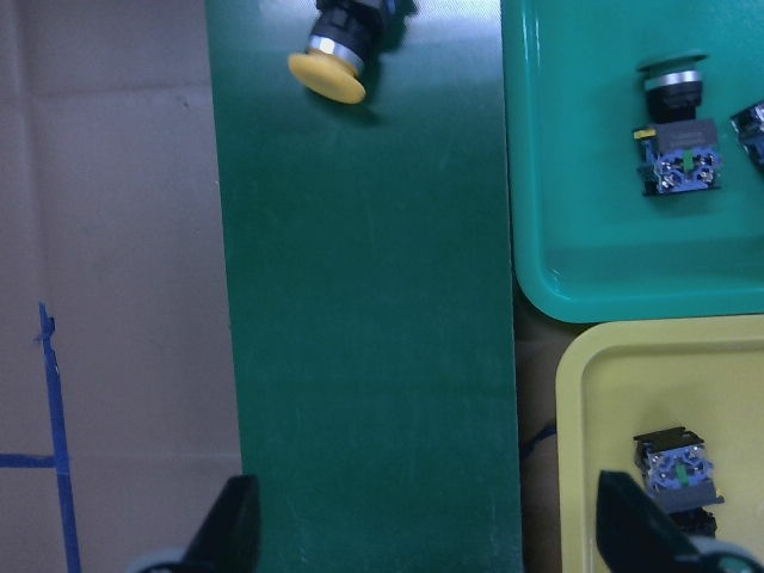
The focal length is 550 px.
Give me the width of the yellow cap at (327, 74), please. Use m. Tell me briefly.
0.018 m

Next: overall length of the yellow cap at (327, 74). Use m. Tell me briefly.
around 0.039 m

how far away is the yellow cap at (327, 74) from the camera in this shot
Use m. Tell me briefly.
0.256 m from the camera.

